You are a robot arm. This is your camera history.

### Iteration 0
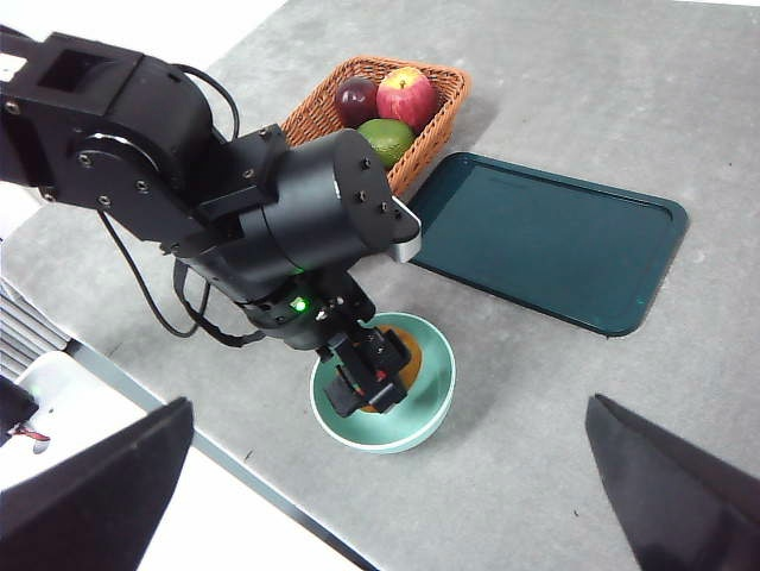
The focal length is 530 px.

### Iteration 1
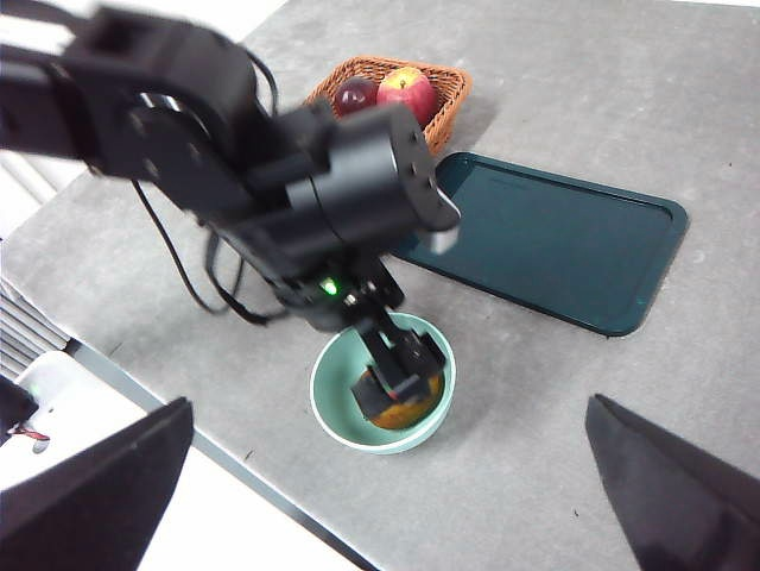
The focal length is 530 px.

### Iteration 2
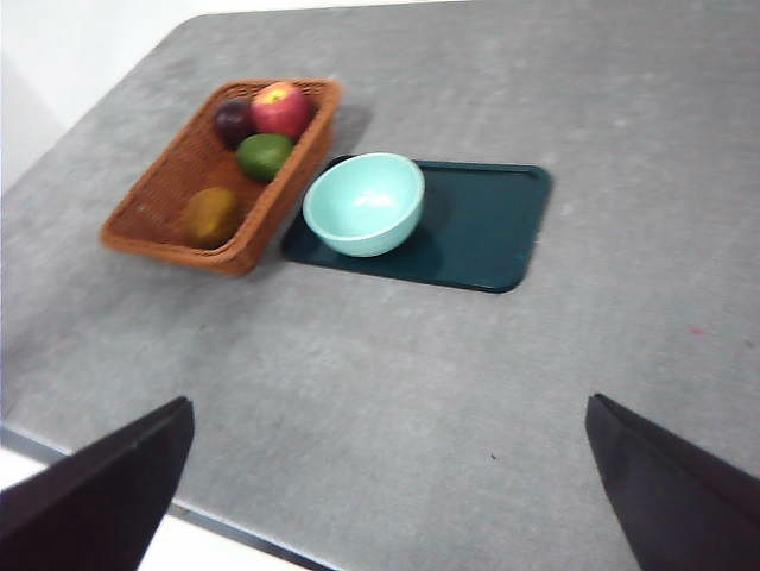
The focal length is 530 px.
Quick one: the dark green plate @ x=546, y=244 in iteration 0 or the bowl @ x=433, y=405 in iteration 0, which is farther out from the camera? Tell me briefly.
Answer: The more distant is the dark green plate.
